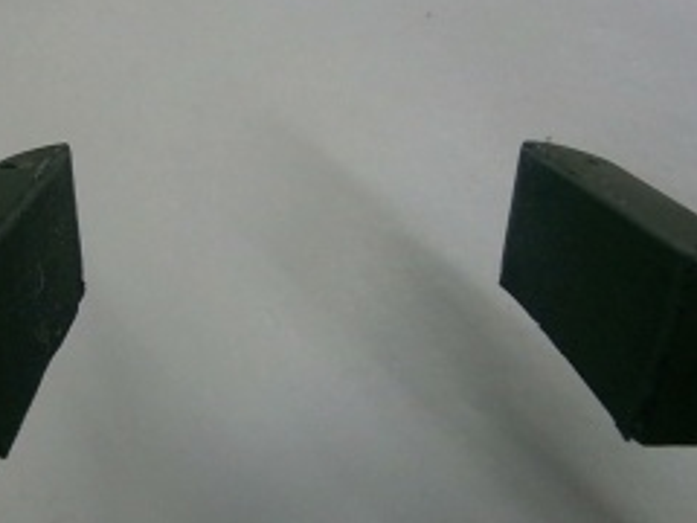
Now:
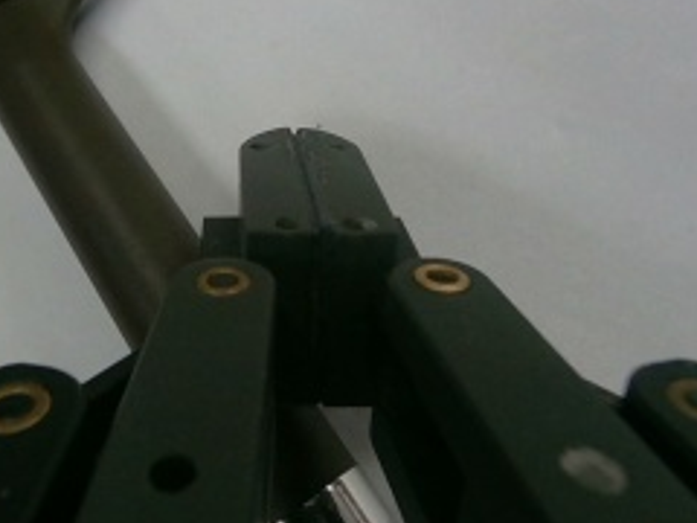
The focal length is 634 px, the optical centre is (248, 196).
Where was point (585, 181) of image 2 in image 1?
out of view
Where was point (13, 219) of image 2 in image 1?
out of view
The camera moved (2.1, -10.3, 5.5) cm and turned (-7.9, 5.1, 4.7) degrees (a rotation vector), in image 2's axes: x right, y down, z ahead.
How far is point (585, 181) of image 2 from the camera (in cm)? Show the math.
In image 1: out of view, so can't triangulate
Depth by eye ≈ 10.2 cm
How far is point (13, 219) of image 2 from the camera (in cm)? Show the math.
In image 1: out of view, so can't triangulate
Depth by eye ≈ 12.5 cm
